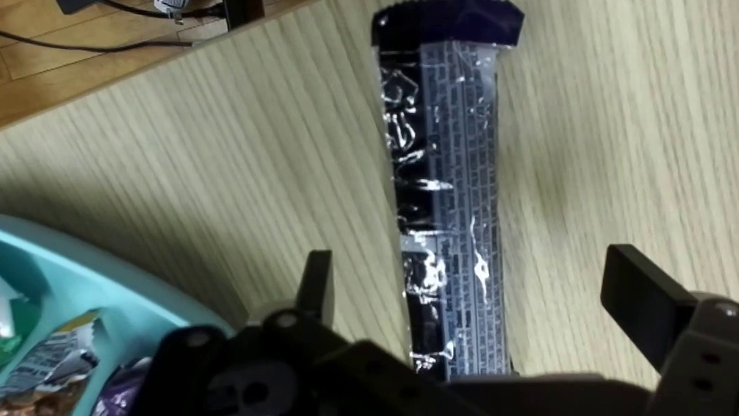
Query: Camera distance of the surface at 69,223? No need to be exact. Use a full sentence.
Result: The depth of the surface at 69,223 is 204 millimetres.
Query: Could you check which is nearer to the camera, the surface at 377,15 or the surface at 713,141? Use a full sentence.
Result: In the depth comparison of the surface at 377,15 and the surface at 713,141, the closer one is the surface at 377,15.
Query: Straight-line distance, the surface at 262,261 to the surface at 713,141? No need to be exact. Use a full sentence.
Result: The segment joining the surface at 262,261 and the surface at 713,141 has a length of 174 millimetres.
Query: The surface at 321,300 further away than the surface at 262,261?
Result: No
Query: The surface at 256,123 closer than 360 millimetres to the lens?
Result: Yes
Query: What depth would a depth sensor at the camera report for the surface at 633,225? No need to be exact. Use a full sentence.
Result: The surface at 633,225 appears at a camera distance of 190 millimetres.
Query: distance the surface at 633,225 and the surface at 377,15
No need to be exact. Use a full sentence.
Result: The real-world distance between the surface at 633,225 and the surface at 377,15 is approximately 123 millimetres.
